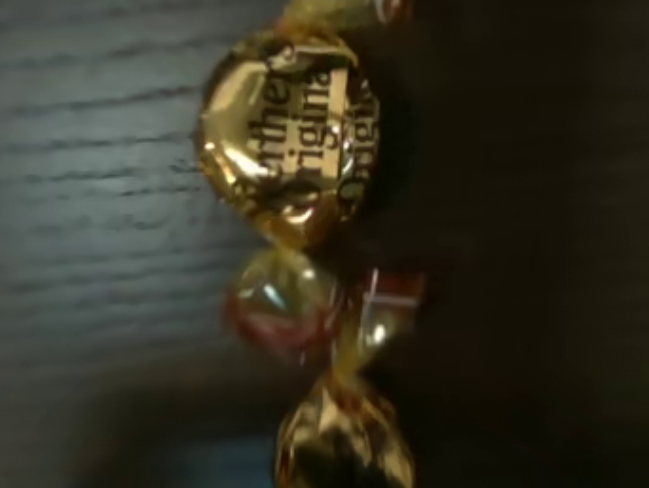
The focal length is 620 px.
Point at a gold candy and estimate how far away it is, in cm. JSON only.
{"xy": [289, 120], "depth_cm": 7.2}
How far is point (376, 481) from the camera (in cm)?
8.6
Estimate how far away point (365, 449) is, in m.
0.085
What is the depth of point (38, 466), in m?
0.102
